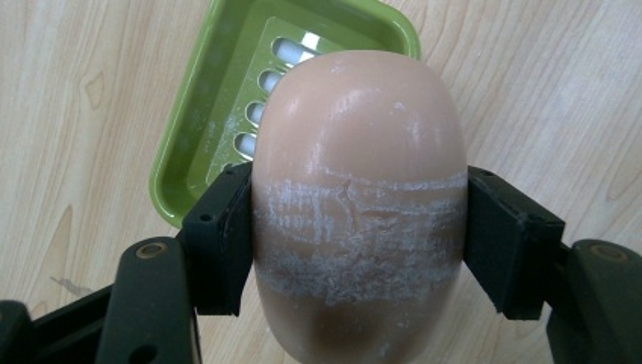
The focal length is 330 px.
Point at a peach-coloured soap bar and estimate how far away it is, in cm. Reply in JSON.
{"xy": [359, 181], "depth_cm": 6.6}
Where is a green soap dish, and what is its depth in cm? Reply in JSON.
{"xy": [261, 34], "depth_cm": 16.1}
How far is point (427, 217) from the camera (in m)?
0.069
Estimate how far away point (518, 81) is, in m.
0.163
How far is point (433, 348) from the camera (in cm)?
19.5
